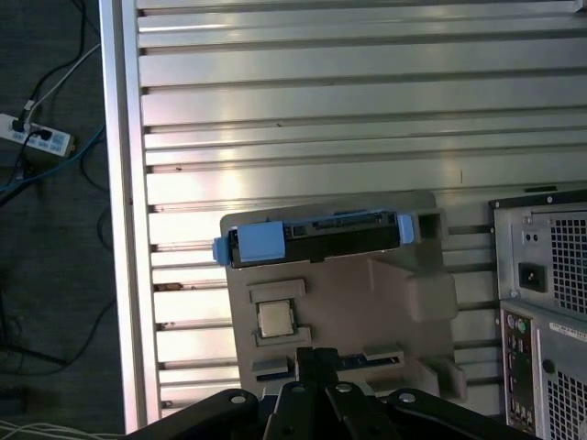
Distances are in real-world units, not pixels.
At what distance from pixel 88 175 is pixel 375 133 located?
111.1 centimetres

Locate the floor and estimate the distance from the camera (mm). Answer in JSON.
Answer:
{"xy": [55, 275], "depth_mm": 1180}

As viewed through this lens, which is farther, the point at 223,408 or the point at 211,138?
the point at 211,138

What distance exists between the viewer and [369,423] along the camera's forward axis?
3.67 inches

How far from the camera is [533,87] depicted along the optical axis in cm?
37.5

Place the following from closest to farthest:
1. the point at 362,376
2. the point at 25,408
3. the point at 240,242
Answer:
1. the point at 240,242
2. the point at 362,376
3. the point at 25,408

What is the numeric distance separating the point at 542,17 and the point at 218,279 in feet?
1.415

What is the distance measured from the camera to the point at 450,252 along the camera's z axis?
37.4 centimetres

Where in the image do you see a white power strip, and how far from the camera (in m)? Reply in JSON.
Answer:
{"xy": [36, 139], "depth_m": 1.155}

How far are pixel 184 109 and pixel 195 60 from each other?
5.1cm

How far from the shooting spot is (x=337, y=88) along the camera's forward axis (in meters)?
0.369

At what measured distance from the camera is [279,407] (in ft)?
0.338

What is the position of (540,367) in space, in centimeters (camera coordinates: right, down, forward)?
(21.4, 12.2, 31.0)

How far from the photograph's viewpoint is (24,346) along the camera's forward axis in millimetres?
1179

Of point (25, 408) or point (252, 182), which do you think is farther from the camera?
point (25, 408)

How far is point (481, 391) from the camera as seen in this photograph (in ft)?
1.228

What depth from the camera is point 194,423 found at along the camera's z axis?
98 millimetres

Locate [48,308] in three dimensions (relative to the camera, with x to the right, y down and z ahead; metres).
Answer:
(-0.801, 0.273, 1.181)

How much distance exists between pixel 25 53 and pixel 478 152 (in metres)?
1.427
